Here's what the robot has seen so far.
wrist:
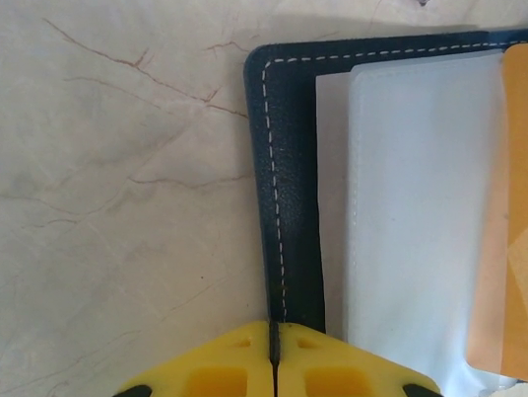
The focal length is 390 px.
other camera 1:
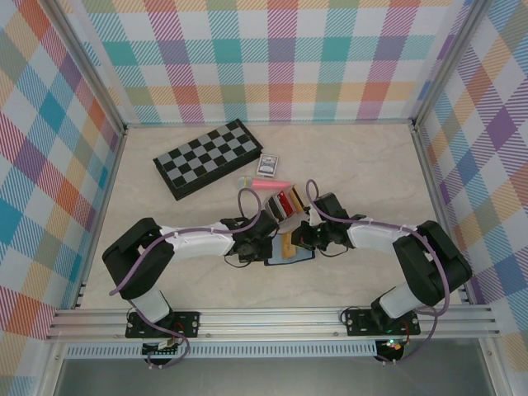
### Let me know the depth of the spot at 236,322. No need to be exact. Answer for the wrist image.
9 centimeters

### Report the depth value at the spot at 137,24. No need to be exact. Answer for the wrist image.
7 centimeters

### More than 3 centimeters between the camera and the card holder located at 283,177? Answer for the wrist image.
yep

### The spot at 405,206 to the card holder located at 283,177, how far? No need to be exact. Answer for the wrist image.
3 centimeters

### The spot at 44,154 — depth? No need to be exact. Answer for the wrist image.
7 centimeters

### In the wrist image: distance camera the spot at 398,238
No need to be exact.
9 centimeters

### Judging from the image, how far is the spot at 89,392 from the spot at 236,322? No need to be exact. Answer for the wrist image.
4 centimeters

